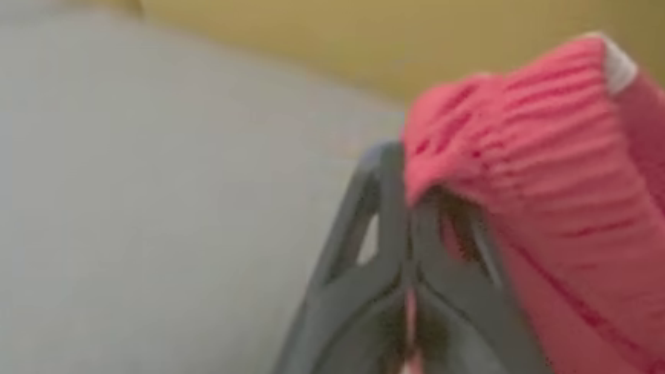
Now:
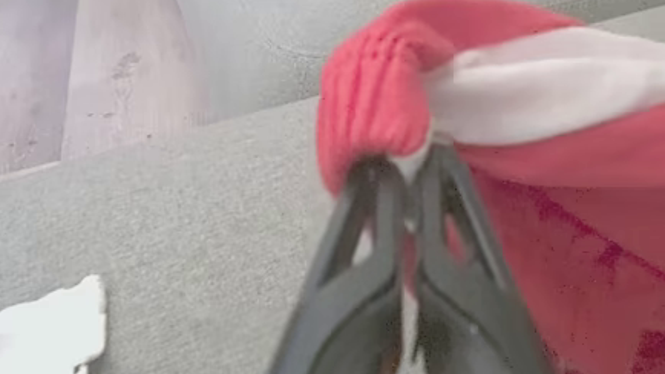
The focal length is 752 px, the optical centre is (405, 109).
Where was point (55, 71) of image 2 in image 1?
out of view
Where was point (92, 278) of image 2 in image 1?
out of view
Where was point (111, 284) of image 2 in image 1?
out of view
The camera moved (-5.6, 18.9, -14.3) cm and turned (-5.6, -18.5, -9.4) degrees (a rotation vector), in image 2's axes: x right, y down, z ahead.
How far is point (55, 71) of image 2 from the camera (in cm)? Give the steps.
Match in image 1: out of view, so can't triangulate
Depth ≈ 156.0 cm
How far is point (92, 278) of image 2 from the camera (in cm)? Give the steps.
Match in image 1: out of view, so can't triangulate
Depth ≈ 29.0 cm
